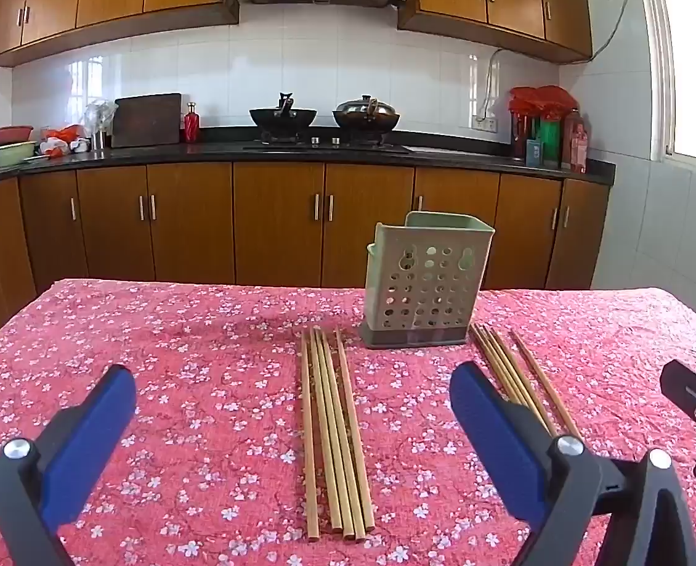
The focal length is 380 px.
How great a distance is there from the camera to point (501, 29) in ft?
5.060

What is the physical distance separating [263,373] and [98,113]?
2145 mm

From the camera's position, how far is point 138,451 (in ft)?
0.815

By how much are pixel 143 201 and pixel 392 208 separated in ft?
3.612

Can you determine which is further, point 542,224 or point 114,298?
point 542,224

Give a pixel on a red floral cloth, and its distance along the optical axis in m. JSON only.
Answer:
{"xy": [174, 354], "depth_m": 0.379}

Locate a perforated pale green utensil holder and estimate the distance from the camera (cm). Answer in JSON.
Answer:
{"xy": [427, 280], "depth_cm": 41.2}

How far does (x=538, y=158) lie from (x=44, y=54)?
308.7cm

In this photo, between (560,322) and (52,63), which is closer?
(560,322)

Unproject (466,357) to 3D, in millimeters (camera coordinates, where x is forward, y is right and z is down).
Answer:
(425, 140, 88)

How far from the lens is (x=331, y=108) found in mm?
1957

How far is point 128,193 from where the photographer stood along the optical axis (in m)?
1.442

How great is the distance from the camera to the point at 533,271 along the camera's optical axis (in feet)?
6.005

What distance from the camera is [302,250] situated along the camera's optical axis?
5.406 ft

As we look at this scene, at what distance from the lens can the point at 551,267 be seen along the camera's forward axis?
1.834 meters

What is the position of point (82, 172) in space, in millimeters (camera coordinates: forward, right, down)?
(1374, -1202, -501)

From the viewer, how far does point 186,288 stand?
0.535m

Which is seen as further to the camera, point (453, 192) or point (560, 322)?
point (453, 192)

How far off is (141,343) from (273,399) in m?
0.180
